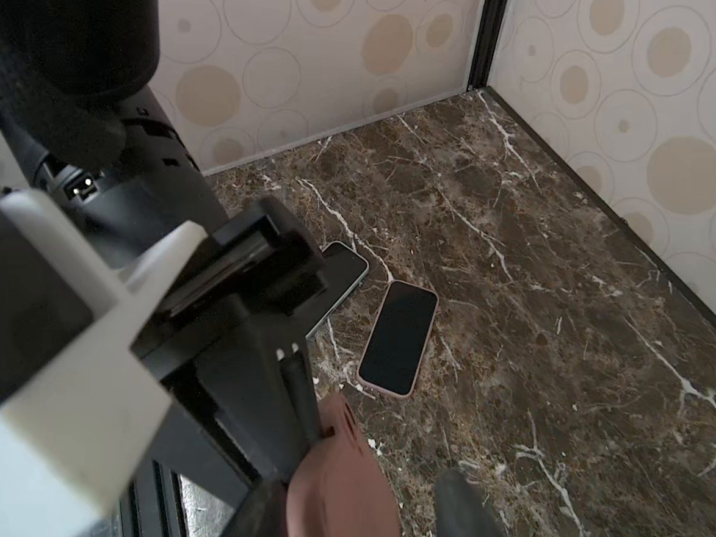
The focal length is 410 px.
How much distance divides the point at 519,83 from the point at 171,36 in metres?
0.627

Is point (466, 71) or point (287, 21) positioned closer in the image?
point (287, 21)

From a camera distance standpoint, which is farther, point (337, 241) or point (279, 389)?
point (337, 241)

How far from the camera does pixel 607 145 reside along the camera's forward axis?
670 millimetres

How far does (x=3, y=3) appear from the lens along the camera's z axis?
9.3 centimetres

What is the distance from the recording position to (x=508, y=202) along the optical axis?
681 mm

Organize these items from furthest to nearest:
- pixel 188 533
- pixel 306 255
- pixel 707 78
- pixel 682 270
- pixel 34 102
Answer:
pixel 682 270 > pixel 707 78 > pixel 188 533 > pixel 306 255 > pixel 34 102

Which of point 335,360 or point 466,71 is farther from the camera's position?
point 466,71

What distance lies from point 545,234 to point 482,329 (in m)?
0.198

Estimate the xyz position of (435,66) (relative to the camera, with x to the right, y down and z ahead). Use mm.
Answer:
(160, -391, 838)

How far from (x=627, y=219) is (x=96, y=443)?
0.796 m

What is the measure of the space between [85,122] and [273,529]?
0.391ft

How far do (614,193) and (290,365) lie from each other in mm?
711

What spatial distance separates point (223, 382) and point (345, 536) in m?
0.055

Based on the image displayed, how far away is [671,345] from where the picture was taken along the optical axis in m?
0.545

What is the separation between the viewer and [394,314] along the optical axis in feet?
1.870

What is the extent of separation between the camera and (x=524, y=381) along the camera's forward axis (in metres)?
0.523

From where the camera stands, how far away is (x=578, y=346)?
0.546 meters

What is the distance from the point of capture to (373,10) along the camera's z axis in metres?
0.697

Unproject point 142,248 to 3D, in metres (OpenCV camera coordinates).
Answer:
(-0.070, -0.006, 0.134)

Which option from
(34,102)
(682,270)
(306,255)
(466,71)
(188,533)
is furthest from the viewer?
(466,71)

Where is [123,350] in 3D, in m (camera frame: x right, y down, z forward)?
(-0.042, 0.014, 0.073)

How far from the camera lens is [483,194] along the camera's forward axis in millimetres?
690
